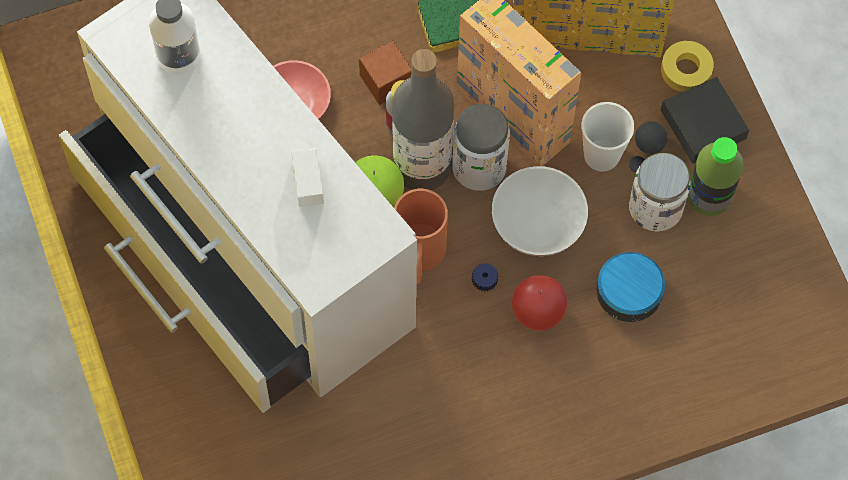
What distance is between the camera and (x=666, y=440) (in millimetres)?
2758

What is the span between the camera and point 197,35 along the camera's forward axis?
2.639 metres

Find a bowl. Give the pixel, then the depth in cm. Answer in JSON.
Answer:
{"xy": [539, 211], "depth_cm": 286.9}

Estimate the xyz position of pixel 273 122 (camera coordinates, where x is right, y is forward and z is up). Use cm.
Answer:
(-17.6, 259.6, 13.8)

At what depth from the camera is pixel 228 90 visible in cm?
261.2

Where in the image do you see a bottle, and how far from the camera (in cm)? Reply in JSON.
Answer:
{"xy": [715, 177], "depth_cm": 277.4}

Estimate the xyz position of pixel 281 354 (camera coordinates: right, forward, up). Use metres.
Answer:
(-0.178, 2.777, -0.143)

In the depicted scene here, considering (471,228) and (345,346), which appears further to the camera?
(471,228)

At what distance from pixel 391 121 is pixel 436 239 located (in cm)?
19.9

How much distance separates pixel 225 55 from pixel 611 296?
0.577 metres

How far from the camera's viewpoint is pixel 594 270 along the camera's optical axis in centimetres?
284.3

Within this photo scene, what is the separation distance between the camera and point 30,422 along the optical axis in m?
3.389

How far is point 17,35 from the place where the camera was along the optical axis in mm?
2964

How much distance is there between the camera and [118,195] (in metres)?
2.729

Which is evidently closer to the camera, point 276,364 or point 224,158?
point 224,158

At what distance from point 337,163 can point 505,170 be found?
36.3cm

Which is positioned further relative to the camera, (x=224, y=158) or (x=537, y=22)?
(x=537, y=22)

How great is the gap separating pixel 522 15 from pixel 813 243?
1.569ft

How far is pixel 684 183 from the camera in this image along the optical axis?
277.7cm
